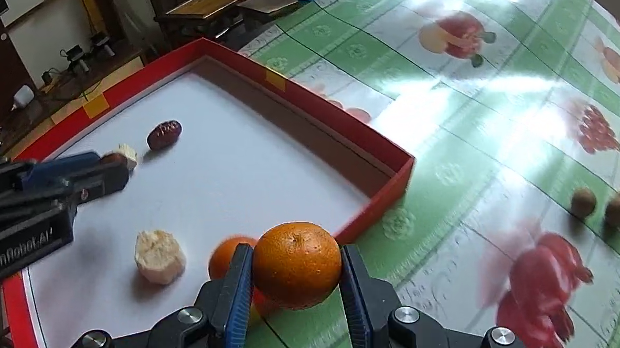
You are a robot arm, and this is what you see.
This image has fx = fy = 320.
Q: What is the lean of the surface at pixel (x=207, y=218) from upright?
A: About 86 degrees.
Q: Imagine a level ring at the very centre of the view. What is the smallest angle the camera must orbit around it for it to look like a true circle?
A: About 41 degrees.
